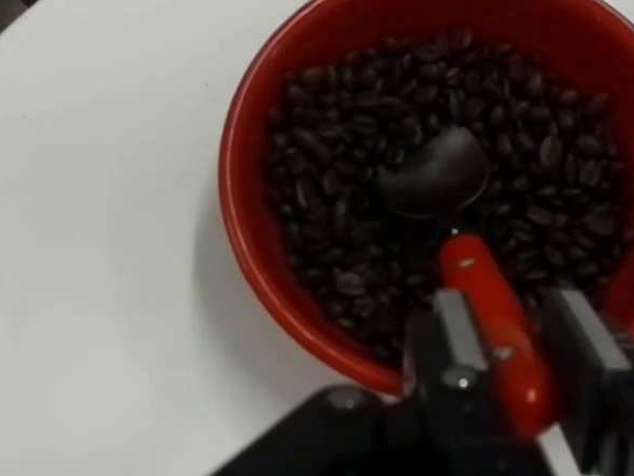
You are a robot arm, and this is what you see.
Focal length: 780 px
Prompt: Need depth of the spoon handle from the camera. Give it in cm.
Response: about 16.6 cm

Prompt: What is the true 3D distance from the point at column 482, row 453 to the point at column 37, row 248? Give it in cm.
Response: about 25.8 cm

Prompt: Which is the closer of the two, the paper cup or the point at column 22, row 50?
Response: I don't see a paper cup.

